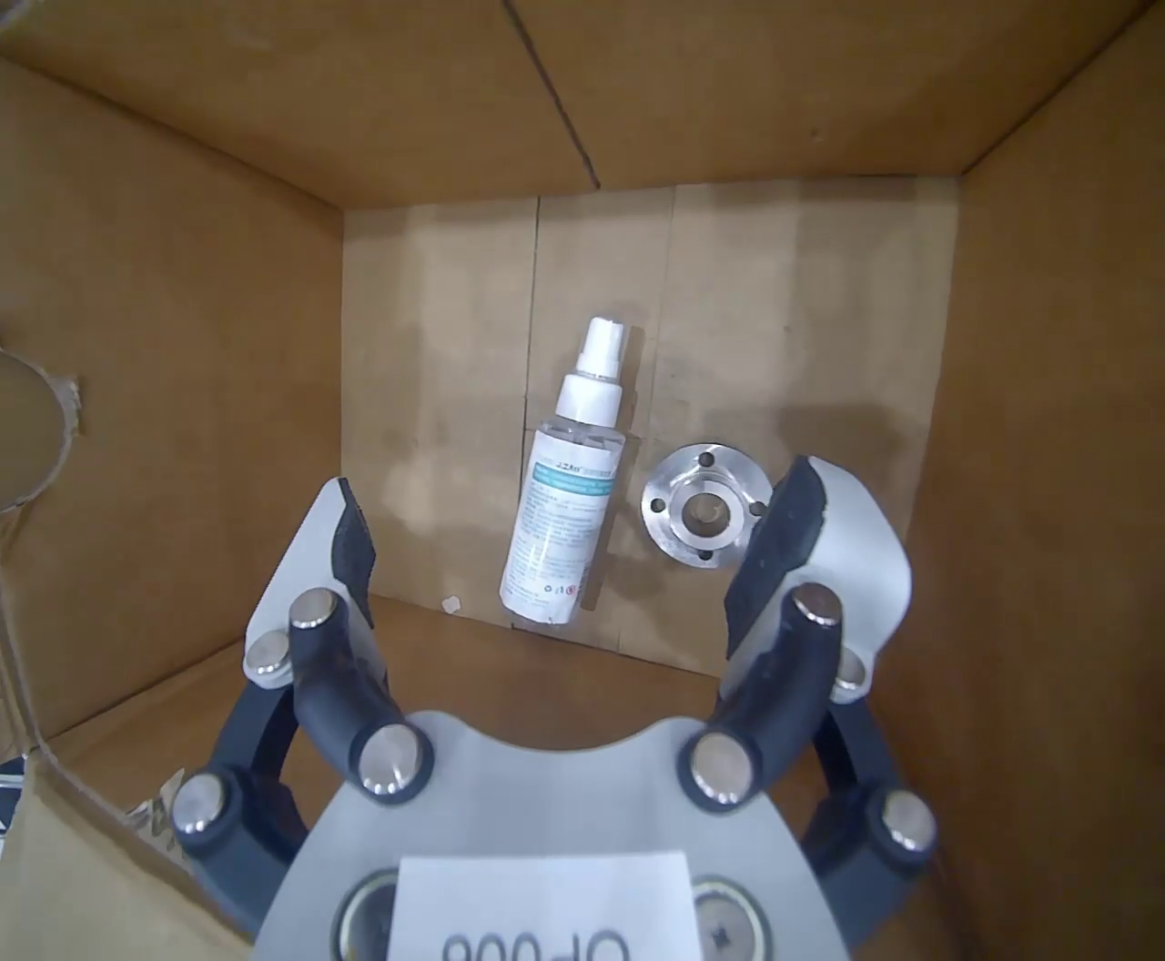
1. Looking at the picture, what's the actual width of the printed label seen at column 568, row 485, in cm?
Roughly 4 centimetres.
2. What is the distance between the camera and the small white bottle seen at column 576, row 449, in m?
It's roughly 0.18 metres from the lens.
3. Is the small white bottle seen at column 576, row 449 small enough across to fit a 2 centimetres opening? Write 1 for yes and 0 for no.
0
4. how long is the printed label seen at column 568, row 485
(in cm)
Roughly 8 centimetres.
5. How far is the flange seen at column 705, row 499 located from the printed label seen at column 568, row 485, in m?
0.06 metres or so.
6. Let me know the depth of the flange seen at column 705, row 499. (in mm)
It's roughly 176 millimetres from the lens.
